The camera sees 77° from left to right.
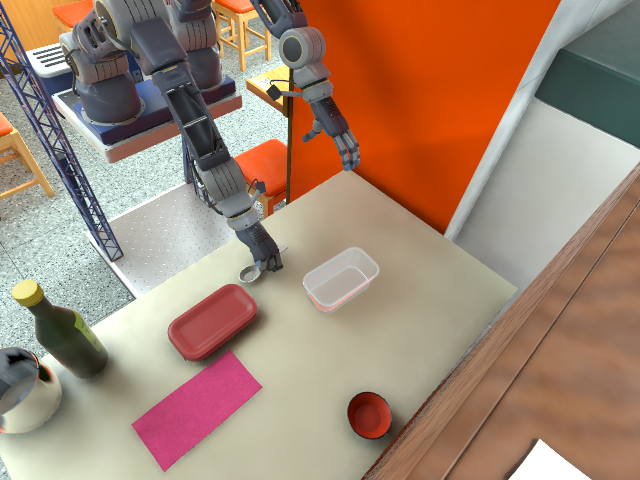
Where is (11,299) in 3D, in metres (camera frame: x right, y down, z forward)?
(-1.407, 0.271, 1.847)

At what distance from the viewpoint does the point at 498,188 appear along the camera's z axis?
982 mm

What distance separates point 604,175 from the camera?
79.7 cm

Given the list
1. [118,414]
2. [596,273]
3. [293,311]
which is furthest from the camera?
[293,311]

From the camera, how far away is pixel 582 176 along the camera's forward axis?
0.827m

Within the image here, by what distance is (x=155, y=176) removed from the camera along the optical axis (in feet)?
7.940

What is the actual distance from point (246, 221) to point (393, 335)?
377mm

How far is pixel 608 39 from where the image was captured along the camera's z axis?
0.784 metres

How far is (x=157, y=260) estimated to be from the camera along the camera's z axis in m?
1.831

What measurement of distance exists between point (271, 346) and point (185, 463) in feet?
0.785

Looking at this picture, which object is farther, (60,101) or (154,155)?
(154,155)

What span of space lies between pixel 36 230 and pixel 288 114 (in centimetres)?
165.4

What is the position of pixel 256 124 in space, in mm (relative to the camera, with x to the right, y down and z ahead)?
(-443, -805, 2824)

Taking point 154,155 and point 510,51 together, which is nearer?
point 510,51

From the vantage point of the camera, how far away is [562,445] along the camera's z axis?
0.807 feet

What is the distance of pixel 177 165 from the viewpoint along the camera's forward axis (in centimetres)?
249.6

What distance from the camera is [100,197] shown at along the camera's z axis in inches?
89.74

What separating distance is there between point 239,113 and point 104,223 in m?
1.457

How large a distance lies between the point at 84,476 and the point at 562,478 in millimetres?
686

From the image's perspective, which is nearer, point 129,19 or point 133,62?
point 129,19

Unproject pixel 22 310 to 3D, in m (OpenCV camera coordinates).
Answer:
(-1.335, 0.316, 1.818)

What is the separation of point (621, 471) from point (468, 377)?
15.3 centimetres

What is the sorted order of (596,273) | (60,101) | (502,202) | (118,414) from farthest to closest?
(60,101) > (502,202) > (118,414) > (596,273)
